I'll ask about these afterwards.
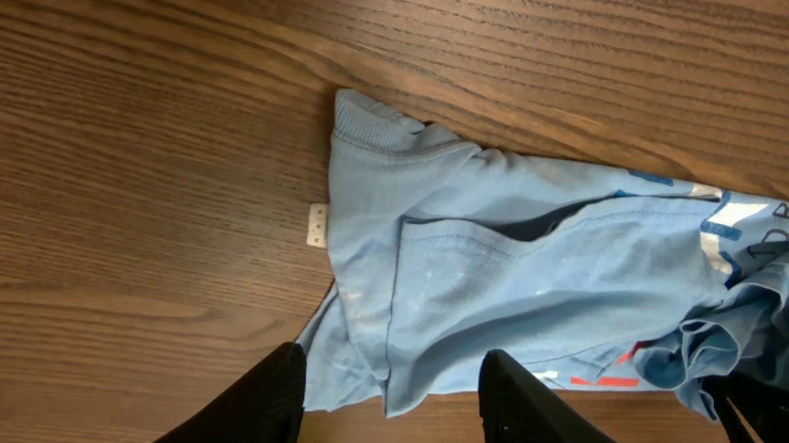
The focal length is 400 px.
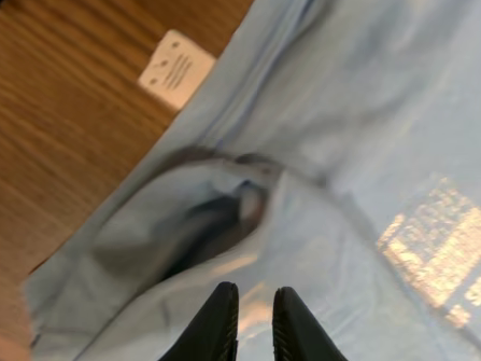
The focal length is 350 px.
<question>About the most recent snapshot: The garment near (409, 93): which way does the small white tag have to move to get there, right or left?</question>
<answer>right</answer>
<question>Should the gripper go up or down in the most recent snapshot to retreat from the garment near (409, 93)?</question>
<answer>down</answer>
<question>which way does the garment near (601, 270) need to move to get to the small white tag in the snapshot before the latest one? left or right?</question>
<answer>left</answer>
